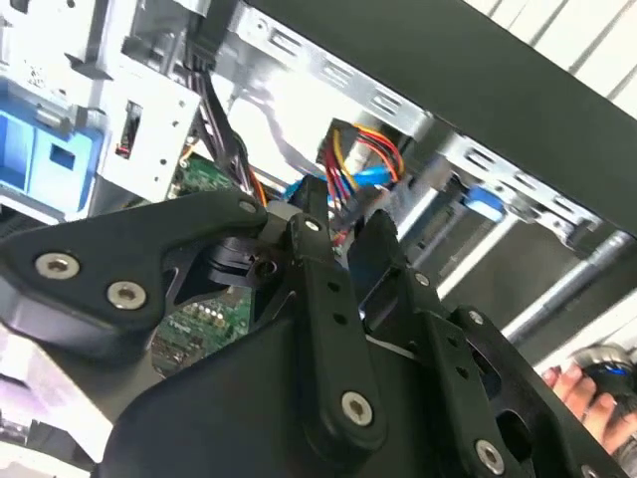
Input: Compare the depth of pixel (315, 90) and pixel (88, 150). Which is farther? Reply in plain English.
Output: Pixel (315, 90).
Input: Estimate depth: pixel (495, 319). Measure in inches. Reply in plain English.
Output: 9.0 inches from the camera.
Input: Which object, pixel (131, 304) or pixel (560, 39), has more distance to the camera? Reply in plain English.
Output: Pixel (560, 39) lies farther out.
Input: Tell me if pixel (559, 422) is nearer to the camera than 5 inches.
Output: yes
